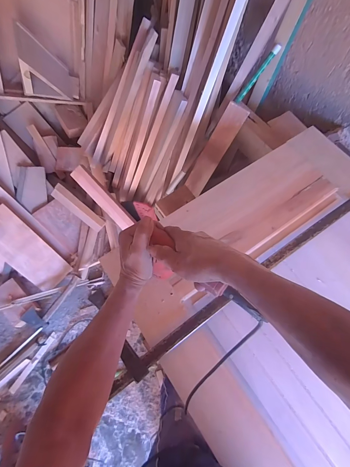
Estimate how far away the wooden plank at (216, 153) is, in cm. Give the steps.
Edges: (241, 105), (189, 190)
Real size ≈ 38.3 cm
Size in the image = √((241 - 189)² + (190 - 105)²) = 100 px
Focal length ≈ 250 px
Depth = focal length × real size / size in the image = 250 × 38.3 / 100 = 95.8 cm
